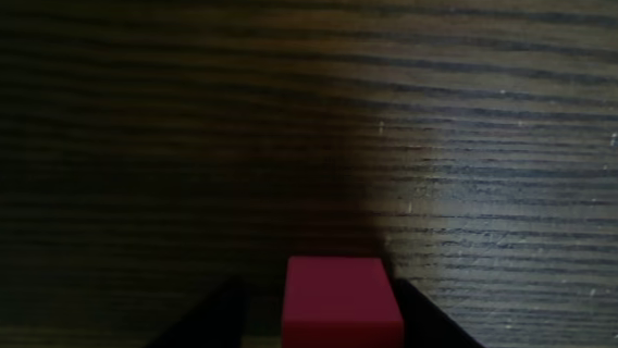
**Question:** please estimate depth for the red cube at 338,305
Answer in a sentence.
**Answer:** The range from the camera to the red cube at 338,305 is 77 mm.

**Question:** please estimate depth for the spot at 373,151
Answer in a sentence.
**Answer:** The range from the camera to the spot at 373,151 is 90 mm.

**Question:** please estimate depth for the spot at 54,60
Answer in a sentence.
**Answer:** The range from the camera to the spot at 54,60 is 85 mm.

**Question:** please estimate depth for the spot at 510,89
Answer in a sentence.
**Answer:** The range from the camera to the spot at 510,89 is 86 mm.

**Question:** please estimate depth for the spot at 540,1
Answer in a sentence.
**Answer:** The range from the camera to the spot at 540,1 is 80 mm.

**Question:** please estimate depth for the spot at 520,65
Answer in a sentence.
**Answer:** The range from the camera to the spot at 520,65 is 84 mm.

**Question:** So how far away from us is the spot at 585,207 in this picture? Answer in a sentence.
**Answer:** The spot at 585,207 sits 93 mm from the camera.

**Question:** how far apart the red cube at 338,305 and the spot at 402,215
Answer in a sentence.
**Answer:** Measured point to point, the red cube at 338,305 and the spot at 402,215 are 31 mm apart.

